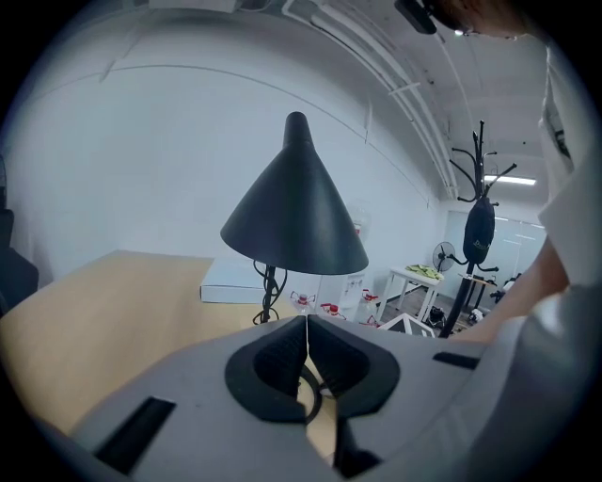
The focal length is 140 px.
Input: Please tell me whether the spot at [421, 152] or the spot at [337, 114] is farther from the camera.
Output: the spot at [421, 152]
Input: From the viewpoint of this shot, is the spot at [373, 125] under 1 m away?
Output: nope
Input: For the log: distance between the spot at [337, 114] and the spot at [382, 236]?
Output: 1.51 m
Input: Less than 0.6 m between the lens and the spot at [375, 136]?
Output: nope
